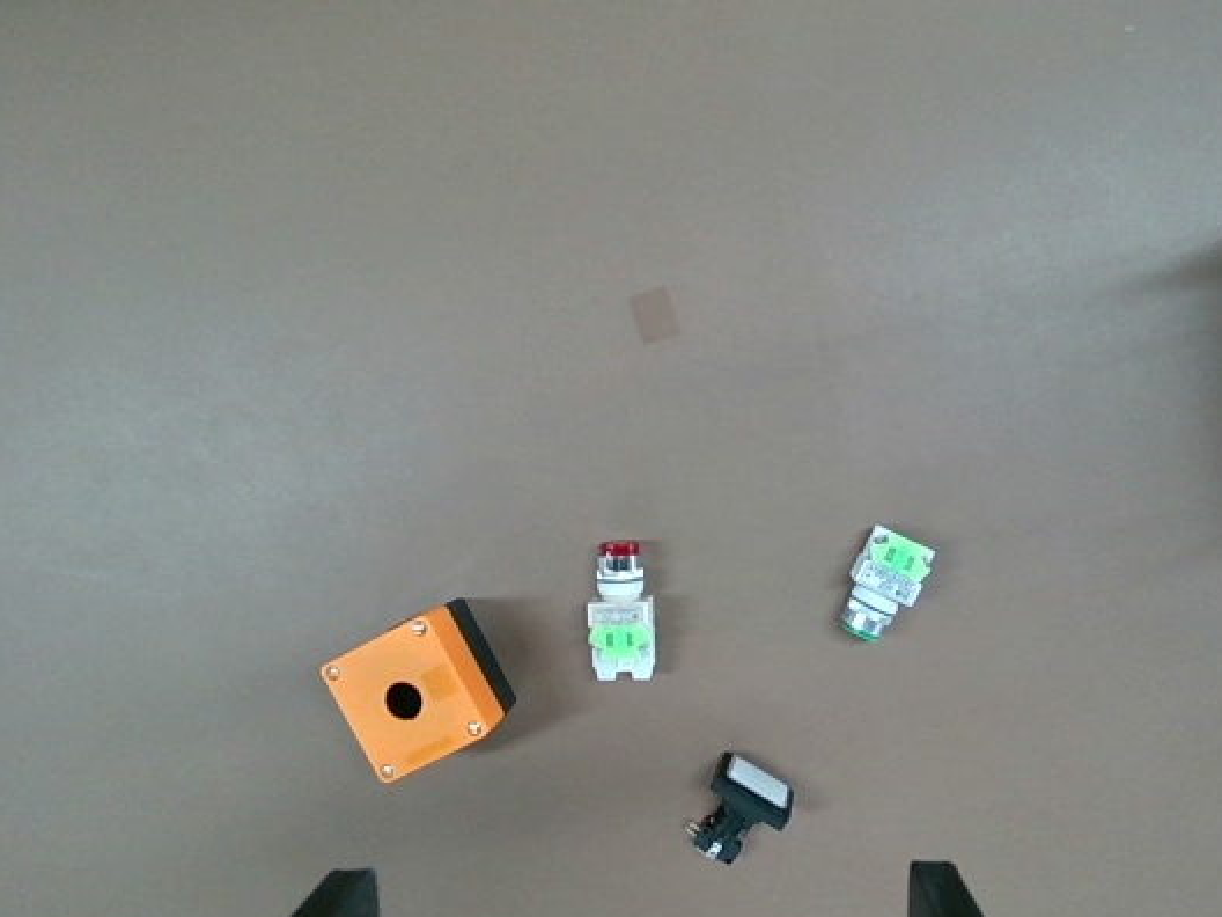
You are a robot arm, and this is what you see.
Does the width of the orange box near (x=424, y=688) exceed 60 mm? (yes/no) yes
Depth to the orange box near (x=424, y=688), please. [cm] about 50.2 cm
